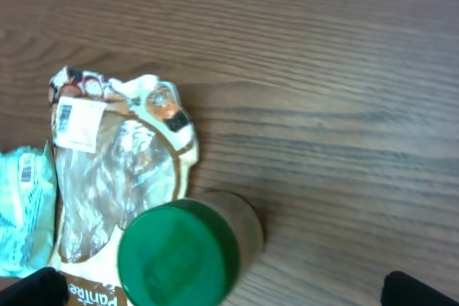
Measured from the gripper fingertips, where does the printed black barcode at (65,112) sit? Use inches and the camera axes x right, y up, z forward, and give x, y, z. (-5.2, 3.1, 6.5)
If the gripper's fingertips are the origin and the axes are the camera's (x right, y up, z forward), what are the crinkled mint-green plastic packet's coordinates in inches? (-7.6, 1.2, 7.8)
